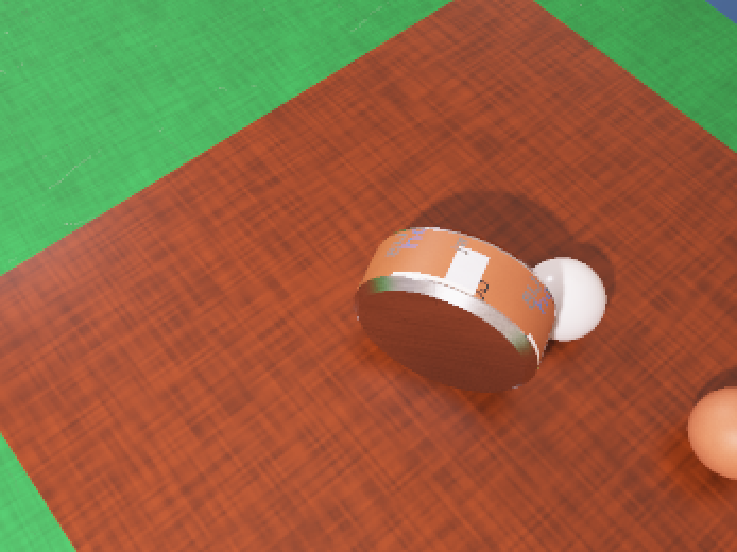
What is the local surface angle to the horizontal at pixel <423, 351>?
~90°
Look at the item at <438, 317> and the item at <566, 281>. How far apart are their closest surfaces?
~0.7 centimetres
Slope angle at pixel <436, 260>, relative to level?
~18°
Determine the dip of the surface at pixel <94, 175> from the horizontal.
~0°
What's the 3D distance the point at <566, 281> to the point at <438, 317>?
~7.7 centimetres
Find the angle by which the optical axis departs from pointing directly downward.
~30°
